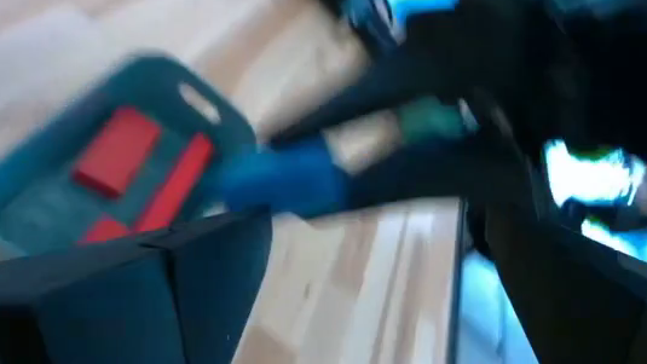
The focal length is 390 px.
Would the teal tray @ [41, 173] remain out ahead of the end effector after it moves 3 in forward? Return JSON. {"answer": true}
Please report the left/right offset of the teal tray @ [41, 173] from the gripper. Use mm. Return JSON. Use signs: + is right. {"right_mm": -194}
